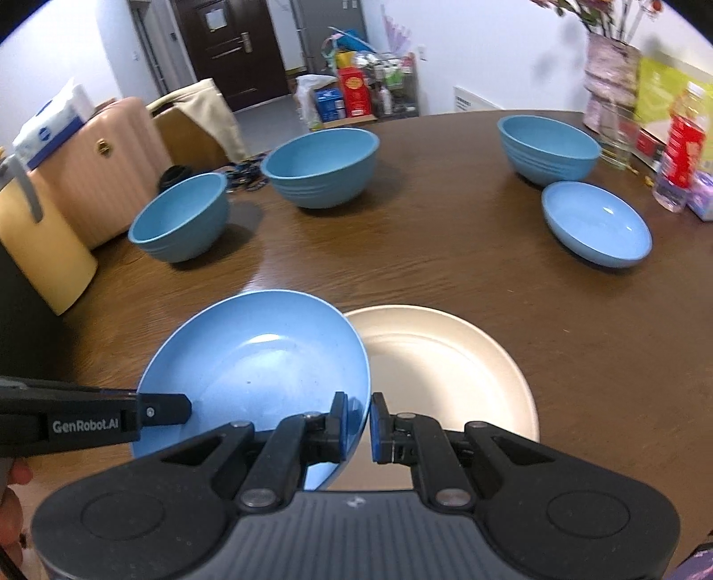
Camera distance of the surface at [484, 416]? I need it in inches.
9 inches
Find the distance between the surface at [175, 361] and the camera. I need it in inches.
7 inches
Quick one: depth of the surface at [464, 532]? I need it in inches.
2 inches
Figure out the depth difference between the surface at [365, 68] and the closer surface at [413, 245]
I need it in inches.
49 inches
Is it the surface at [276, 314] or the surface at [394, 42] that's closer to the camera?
the surface at [276, 314]
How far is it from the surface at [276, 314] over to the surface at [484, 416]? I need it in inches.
6 inches
